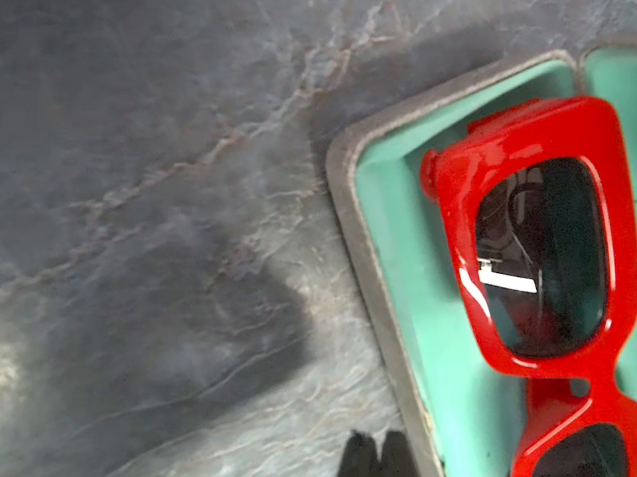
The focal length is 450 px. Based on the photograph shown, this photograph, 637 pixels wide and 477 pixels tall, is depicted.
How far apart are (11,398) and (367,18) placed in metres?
0.101

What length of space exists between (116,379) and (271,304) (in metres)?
0.034

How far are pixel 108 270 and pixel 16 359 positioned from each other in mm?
22

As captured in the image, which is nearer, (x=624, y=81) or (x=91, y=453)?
(x=624, y=81)

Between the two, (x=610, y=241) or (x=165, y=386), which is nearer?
(x=610, y=241)

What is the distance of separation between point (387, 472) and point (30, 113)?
0.284ft

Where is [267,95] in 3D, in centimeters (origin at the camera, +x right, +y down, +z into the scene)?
(-1.0, -2.8, 9.4)

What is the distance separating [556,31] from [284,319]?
0.104m

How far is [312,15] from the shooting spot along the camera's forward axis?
3.64 inches

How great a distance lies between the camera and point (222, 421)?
0.111 m

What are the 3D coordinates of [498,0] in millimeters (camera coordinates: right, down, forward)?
(47, -58, 107)

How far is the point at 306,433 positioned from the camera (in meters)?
0.121

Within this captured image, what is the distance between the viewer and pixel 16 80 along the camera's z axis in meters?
0.079

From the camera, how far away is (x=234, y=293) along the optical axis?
10.3 centimetres

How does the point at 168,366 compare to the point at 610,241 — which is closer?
the point at 610,241

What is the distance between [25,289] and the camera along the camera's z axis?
89 mm

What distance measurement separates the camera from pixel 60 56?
80mm

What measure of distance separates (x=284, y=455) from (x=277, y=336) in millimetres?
32

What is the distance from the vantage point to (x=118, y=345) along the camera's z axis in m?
0.097

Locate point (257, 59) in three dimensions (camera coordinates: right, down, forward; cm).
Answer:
(-1.2, -3.5, 9.1)

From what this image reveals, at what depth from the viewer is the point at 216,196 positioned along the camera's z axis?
3.78 inches
